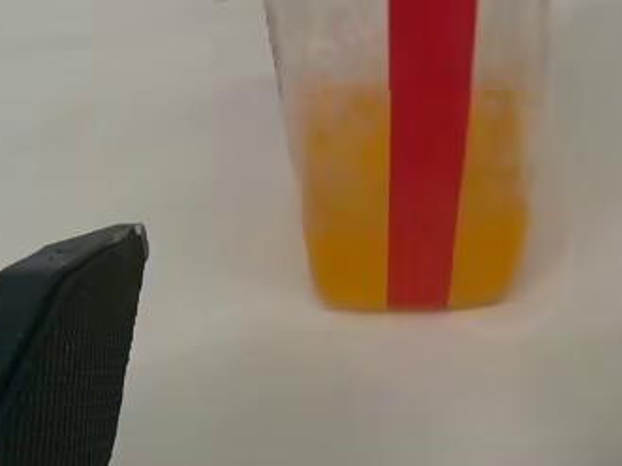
What's the camera's distance to the bottle at pixel <410, 12> in metres? Roughly is fine.
0.11 metres

Now find how far pixel <38, 378> is from the bottle at pixel <410, 12>. I need it in metres. Roughly is fine.
0.07 metres

Using depth, how far is pixel <324, 156> from pixel <359, 376> in metres? Roughly is fine.
0.04 metres

Calculate the distance from pixel <429, 346> to pixel <326, 170>. I need it in metres. Roughly is fine.
0.04 metres

Which is the more distant of pixel <324, 156> and pixel <38, 378>?
pixel <324, 156>

At what distance from the camera does pixel <429, 346> appear in metres? Roughly is fine.
0.14 metres

